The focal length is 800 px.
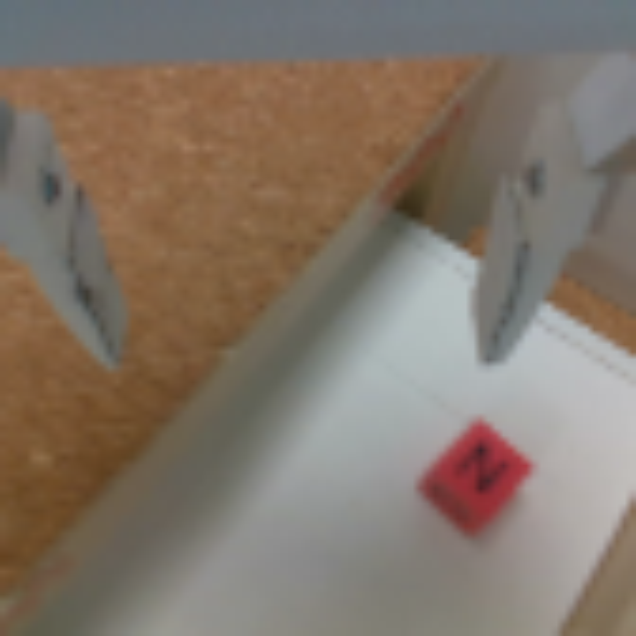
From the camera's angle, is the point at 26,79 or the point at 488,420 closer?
the point at 26,79

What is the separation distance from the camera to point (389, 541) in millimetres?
382

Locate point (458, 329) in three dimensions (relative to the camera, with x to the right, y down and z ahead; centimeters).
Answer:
(7.2, 0.6, 43.4)

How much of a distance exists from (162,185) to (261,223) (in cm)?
4.4

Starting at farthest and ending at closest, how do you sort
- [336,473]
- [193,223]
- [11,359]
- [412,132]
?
[336,473], [412,132], [193,223], [11,359]

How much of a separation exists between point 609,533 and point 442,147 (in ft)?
0.682

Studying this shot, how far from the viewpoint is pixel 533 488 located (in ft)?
1.306

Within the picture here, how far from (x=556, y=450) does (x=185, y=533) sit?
0.189 meters

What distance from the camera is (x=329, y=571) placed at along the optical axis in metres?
0.374

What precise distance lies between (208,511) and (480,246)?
297mm

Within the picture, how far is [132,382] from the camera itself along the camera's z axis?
0.954 feet

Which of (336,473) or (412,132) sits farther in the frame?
(336,473)

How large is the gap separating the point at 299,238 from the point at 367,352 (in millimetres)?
122

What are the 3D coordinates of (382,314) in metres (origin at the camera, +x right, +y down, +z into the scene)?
(0.031, -0.003, 0.437)

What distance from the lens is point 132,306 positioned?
303 mm

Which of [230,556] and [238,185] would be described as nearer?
[238,185]

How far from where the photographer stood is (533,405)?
0.417m

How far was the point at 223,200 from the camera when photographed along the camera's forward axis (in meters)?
0.325

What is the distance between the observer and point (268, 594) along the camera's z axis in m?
0.369

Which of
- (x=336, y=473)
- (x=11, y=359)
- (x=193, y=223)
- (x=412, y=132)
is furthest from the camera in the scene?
(x=336, y=473)

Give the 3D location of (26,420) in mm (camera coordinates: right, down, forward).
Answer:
(-106, 36, 284)

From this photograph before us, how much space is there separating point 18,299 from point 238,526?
0.152 m

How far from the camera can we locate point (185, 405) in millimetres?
291
